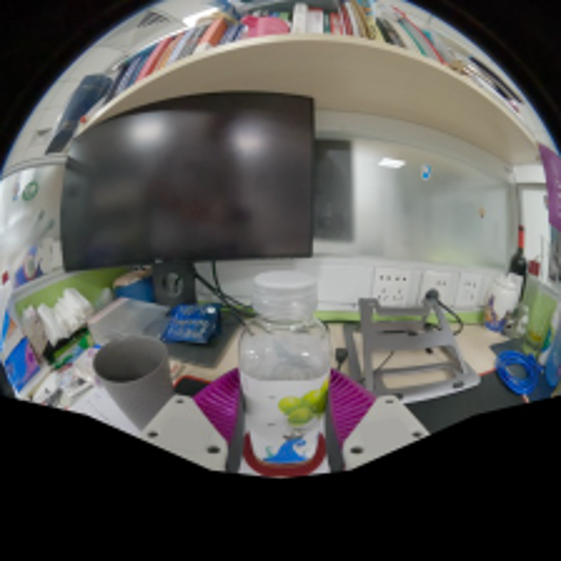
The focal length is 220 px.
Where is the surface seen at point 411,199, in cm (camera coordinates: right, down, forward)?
(28.6, -17.6, 39.5)

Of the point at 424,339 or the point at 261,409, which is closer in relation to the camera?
the point at 261,409

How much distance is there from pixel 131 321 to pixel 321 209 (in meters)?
0.44

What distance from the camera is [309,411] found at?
0.328ft

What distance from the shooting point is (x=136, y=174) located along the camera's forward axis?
293 mm

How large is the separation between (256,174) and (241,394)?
0.34 metres

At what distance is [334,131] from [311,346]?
45.5 cm

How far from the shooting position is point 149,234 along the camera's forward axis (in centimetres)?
33.6

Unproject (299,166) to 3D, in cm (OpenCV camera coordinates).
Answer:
(3.0, -19.6, 34.4)

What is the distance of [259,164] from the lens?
1.093ft

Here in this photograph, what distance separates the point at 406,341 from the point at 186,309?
0.41 metres

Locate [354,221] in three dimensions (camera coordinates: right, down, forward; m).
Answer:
(0.153, -0.122, 0.435)

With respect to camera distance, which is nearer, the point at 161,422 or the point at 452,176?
the point at 161,422

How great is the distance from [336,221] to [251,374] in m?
0.40

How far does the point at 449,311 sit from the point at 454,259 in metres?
0.15

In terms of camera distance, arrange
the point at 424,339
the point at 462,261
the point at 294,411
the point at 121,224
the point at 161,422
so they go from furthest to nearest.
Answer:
the point at 462,261
the point at 121,224
the point at 424,339
the point at 294,411
the point at 161,422

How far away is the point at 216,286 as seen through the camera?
1.466 ft

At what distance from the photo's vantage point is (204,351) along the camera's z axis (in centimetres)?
34.9

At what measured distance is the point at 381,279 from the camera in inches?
16.51

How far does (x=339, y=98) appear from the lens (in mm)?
295

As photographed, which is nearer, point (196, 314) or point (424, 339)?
point (424, 339)

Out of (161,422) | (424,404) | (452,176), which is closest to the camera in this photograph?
(161,422)

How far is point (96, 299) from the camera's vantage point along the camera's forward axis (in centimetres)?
39.6
